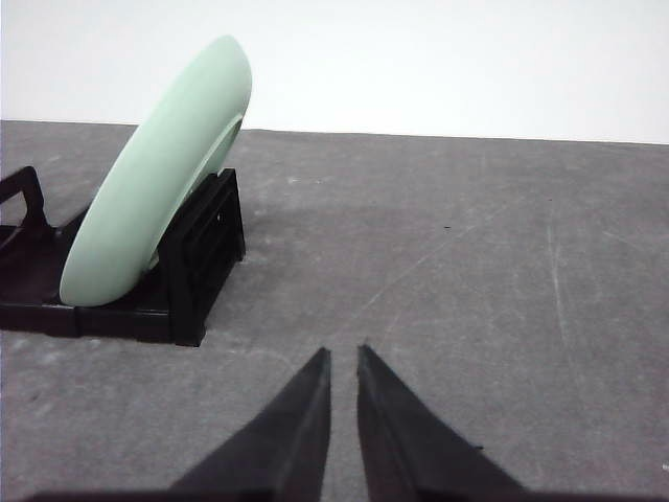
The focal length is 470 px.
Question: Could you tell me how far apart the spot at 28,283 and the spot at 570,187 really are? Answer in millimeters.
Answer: 539 mm

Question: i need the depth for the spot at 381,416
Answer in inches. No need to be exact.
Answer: 3 in

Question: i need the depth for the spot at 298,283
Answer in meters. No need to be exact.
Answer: 0.37 m

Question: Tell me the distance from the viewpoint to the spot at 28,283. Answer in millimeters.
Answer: 362 mm

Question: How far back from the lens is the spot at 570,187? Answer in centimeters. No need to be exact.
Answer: 54 cm

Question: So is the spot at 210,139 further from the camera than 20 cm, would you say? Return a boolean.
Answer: true

